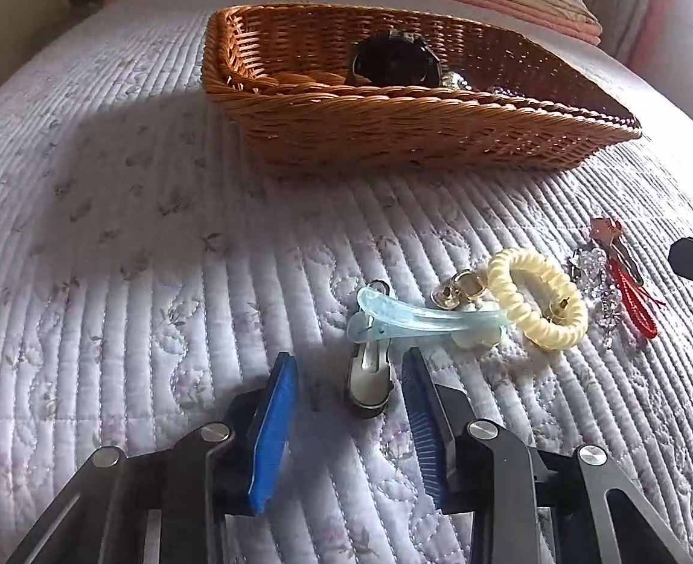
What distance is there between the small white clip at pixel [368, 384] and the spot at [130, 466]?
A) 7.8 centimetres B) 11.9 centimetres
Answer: A
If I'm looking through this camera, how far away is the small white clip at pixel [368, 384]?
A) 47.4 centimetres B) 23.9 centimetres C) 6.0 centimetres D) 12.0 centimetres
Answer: D
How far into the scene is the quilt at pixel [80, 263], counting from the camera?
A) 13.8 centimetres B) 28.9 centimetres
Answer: A
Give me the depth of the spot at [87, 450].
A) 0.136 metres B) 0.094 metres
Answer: B
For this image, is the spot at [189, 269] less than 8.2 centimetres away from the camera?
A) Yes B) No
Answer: B
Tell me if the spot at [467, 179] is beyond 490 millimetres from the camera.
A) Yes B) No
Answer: B
